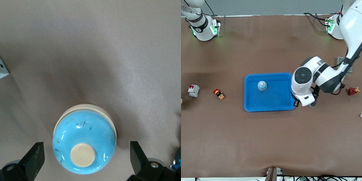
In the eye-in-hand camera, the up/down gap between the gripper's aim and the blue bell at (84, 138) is three centimetres up.
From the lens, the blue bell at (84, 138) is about twelve centimetres away.
